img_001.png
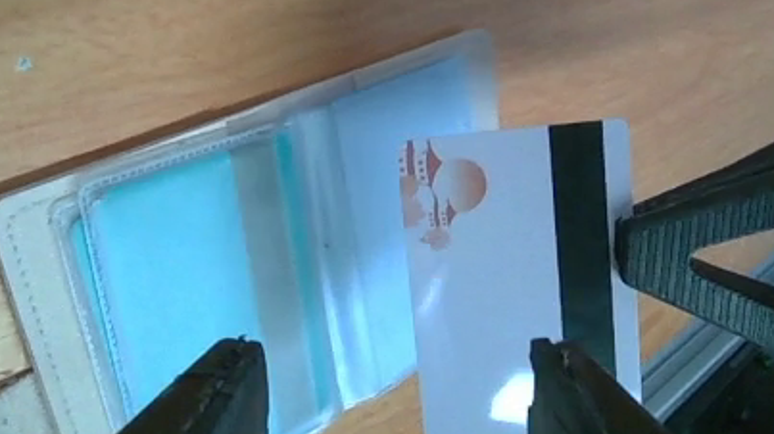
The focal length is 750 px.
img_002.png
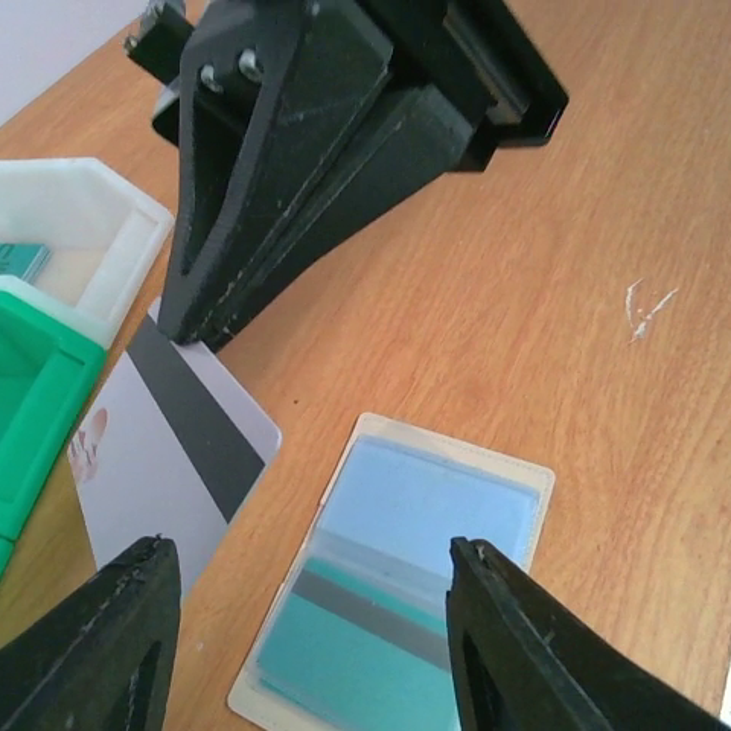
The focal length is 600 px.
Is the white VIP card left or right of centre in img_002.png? Left
